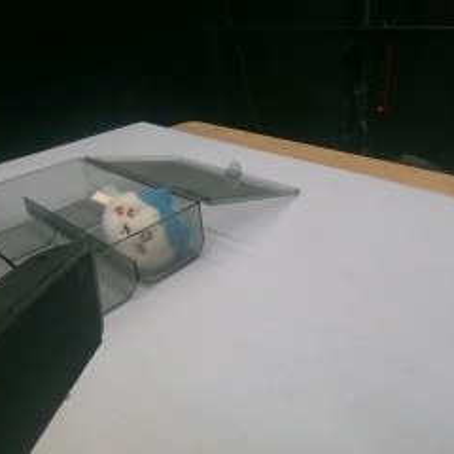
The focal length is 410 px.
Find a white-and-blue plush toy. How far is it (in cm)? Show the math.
Position in the image: (148, 235)
Edges: (104, 229), (190, 229)
Size in pixels = 190 - 104 = 86 px
True size ~ 6.1 cm
Distance from the camera = focal length * true size / size in pixels = 410 * 6.1 / 86 = 29.1 cm
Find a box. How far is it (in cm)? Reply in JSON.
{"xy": [38, 210], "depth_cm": 36.1}
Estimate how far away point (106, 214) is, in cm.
29.9
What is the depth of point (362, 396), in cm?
20.2
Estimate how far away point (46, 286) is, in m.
0.068
